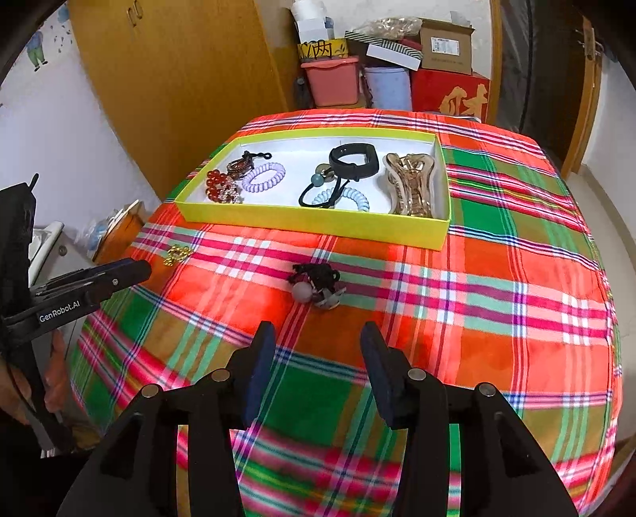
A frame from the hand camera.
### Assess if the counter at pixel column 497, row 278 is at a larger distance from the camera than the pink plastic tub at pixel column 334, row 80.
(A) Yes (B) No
B

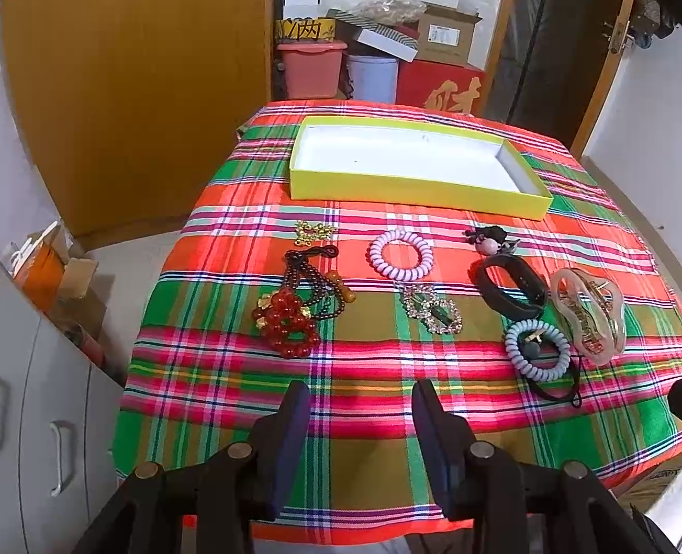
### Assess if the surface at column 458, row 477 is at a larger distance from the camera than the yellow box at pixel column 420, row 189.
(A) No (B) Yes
A

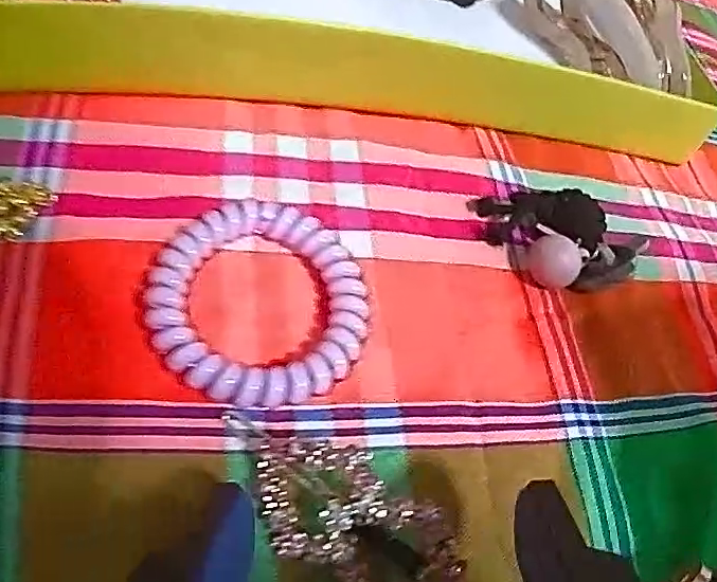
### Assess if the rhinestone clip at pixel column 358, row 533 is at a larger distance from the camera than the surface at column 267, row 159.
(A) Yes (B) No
B

